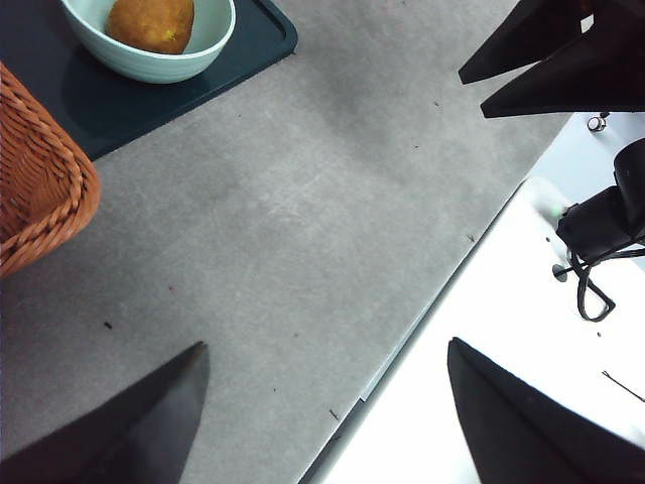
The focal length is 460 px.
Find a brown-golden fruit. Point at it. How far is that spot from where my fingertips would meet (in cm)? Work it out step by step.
Where the fingertips would meet: pixel (333, 352), depth ≈ 12.3 cm
Brown-golden fruit: pixel (152, 22), depth ≈ 32.9 cm
Forward = object depth - fingertip depth = 32.9 - 12.3 = 20.6 cm
Right of the fingertips ≈ -12.8 cm
Down from the fingertips ≈ -18.7 cm
Distance = √(forward² + right² + down²) = √(20.6² + (-12.8)² + (-18.7)²) = 30.6 cm
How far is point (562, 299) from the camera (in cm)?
45.8
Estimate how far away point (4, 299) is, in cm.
26.5
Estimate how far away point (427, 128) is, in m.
0.483
